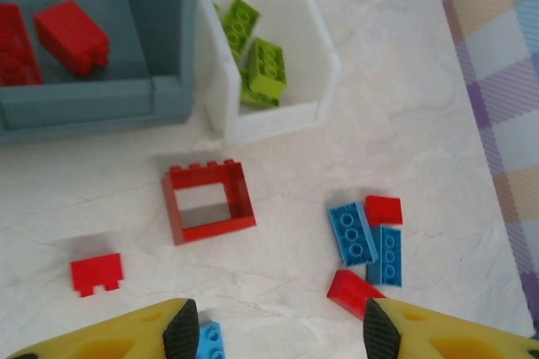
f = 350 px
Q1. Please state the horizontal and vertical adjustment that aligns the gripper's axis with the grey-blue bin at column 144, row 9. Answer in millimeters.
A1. Left: 111 millimeters, up: 78 millimeters

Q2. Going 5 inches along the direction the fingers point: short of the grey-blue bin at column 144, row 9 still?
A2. Yes

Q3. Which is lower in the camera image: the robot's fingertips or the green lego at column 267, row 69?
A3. The robot's fingertips

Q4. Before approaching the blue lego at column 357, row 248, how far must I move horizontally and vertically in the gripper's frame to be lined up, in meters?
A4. Right: 0.082 meters, down: 0.145 meters

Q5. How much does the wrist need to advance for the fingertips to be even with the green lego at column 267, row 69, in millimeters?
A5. Around 283 millimeters

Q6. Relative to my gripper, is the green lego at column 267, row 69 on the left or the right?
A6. Left

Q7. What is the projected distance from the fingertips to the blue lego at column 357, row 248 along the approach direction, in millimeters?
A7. Around 228 millimeters

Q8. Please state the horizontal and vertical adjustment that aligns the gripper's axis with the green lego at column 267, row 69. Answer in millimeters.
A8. Left: 11 millimeters, up: 26 millimeters

